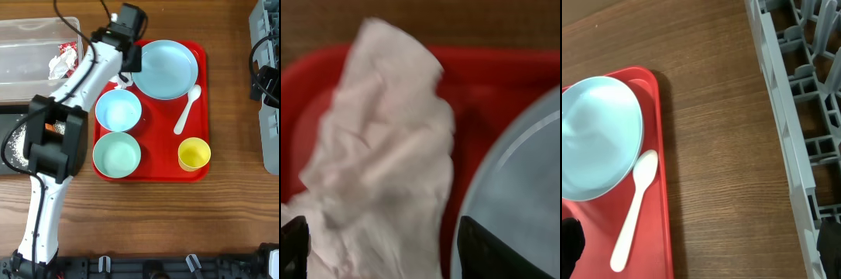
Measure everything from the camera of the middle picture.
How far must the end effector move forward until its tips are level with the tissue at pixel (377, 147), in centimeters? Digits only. 3.1
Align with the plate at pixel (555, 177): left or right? right
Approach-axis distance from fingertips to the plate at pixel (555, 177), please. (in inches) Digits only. 1.3
